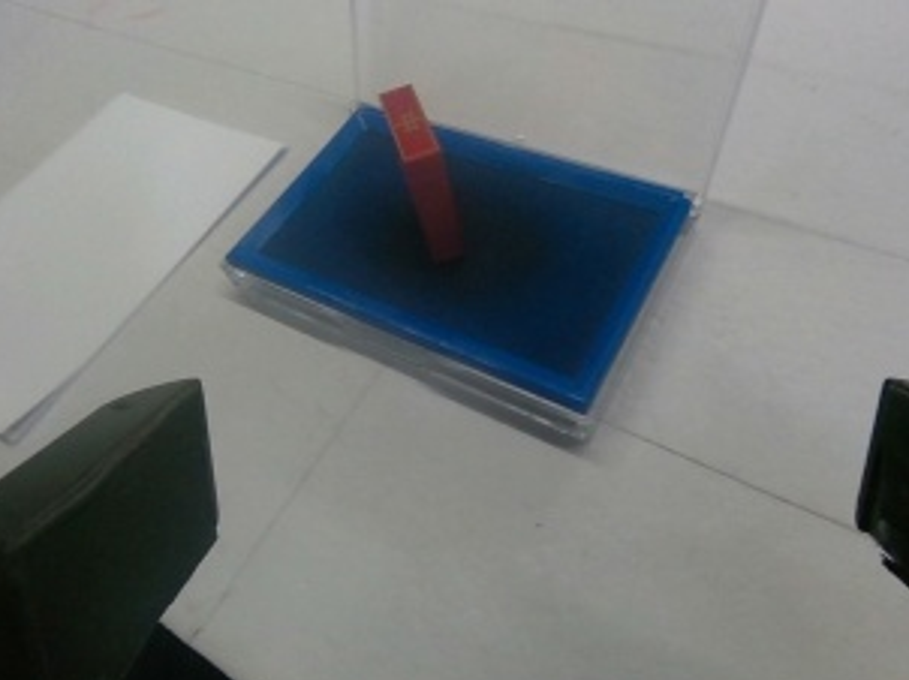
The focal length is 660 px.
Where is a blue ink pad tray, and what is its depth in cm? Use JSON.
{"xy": [504, 323], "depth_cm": 19.2}
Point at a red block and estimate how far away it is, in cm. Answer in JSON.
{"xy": [410, 127], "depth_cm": 17.7}
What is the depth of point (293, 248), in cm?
21.9
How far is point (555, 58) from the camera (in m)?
0.244
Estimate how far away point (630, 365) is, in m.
0.196
